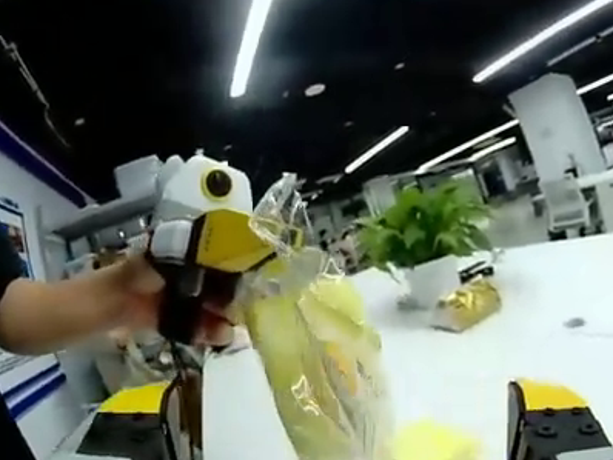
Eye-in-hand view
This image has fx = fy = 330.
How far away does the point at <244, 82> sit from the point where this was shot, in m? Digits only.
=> 2.7
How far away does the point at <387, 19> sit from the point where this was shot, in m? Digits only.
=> 2.5
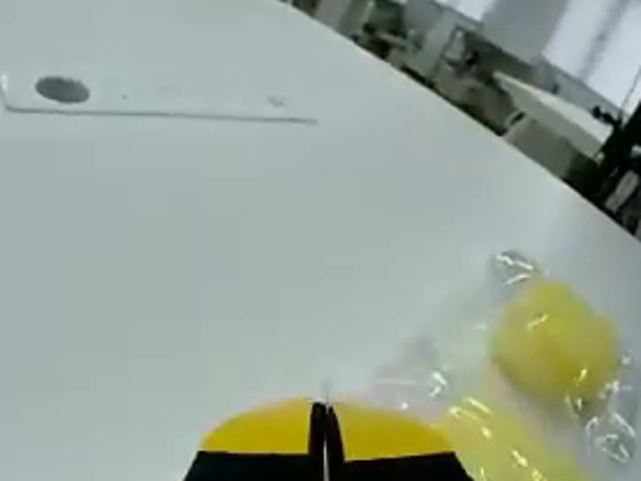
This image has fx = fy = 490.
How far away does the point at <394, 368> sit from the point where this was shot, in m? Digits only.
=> 0.2
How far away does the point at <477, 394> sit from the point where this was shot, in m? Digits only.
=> 0.2
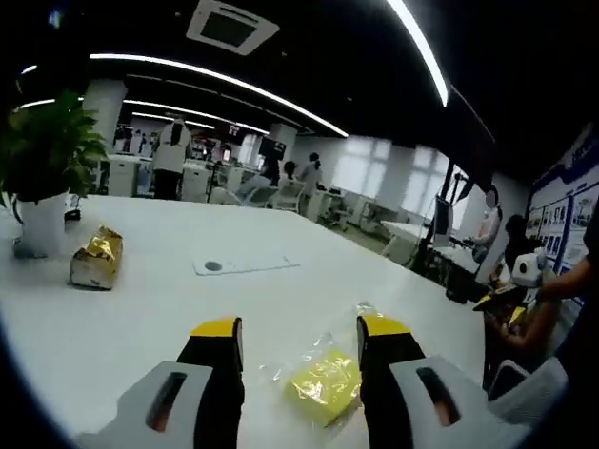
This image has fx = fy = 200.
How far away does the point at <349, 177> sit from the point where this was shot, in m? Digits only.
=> 5.4
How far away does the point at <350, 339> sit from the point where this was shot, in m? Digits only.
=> 0.3
